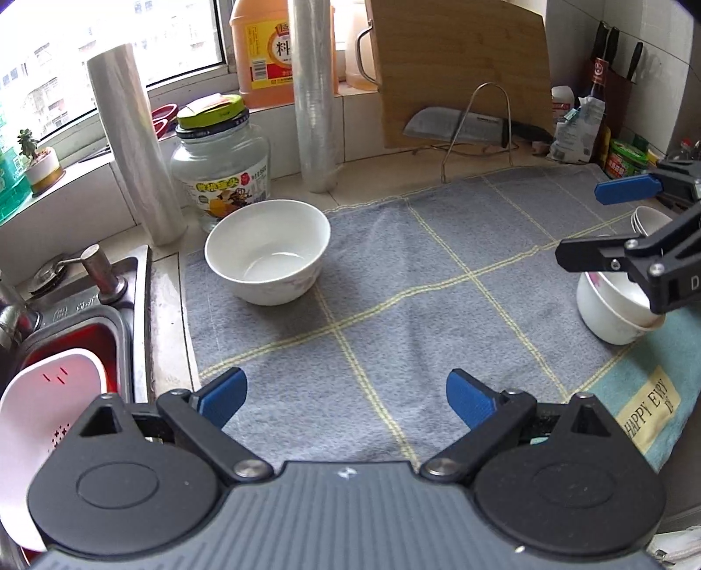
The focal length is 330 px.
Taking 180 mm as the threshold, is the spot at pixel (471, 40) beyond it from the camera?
yes
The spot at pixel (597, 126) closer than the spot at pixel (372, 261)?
no
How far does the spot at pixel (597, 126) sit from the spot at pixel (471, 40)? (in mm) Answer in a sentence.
It's about 346 mm.
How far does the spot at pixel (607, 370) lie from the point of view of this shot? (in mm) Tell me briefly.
About 228 mm from the camera.
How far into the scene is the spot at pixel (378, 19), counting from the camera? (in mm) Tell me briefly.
About 291 mm from the camera.
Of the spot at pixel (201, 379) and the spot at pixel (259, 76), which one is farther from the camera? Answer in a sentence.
The spot at pixel (259, 76) is further away.
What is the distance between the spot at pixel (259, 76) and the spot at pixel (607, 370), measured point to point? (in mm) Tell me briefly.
Best guess: 513 mm.
